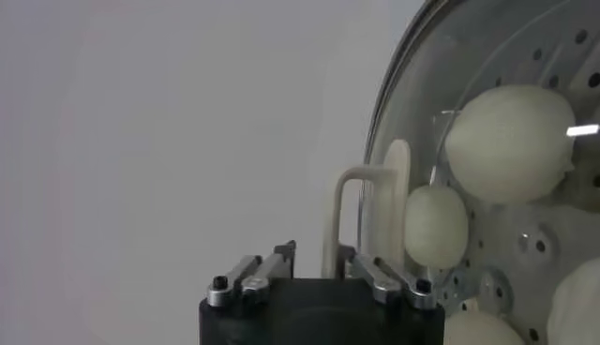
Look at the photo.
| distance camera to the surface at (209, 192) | 19 inches |
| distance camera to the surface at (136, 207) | 19 inches |
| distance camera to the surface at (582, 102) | 7 inches |
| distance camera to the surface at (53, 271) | 18 inches |
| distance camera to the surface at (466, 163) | 7 inches |
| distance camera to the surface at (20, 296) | 18 inches |
